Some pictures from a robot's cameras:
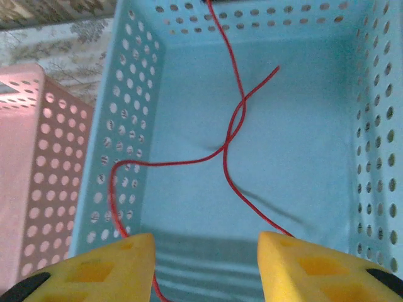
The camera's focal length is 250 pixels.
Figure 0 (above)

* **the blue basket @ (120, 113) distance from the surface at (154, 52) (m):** 0.086
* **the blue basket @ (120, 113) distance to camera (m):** 0.213
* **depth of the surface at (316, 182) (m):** 0.213
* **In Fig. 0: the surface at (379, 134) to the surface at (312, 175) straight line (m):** 0.066
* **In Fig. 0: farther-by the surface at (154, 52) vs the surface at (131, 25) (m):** 0.037
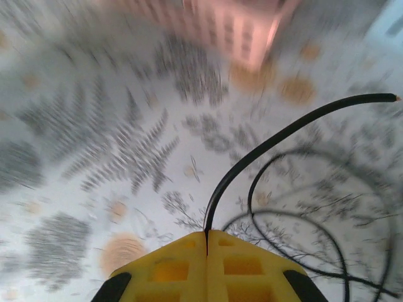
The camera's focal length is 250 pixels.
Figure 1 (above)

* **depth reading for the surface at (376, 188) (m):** 0.191
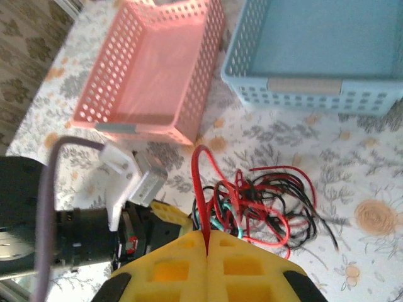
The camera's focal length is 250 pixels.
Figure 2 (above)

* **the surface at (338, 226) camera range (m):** 0.285
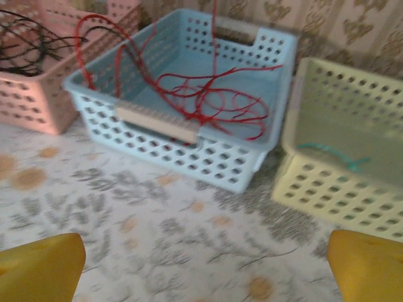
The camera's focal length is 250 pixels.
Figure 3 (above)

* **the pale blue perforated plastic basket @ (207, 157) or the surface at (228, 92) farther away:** surface at (228, 92)
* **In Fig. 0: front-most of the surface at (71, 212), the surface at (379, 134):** surface at (379, 134)
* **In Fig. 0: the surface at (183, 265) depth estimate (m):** 0.230
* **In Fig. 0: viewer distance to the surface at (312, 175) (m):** 0.215
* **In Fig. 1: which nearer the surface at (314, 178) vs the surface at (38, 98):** surface at (314, 178)
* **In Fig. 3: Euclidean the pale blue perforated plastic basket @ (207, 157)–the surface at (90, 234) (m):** 0.128
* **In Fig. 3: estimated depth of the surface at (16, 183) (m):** 0.246
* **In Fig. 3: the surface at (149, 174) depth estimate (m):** 0.273
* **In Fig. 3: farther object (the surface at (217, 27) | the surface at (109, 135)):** surface at (217, 27)
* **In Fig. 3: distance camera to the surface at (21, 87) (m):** 0.247
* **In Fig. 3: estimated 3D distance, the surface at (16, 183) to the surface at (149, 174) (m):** 0.133
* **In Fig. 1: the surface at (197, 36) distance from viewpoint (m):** 0.210
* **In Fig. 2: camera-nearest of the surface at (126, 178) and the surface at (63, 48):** surface at (126, 178)
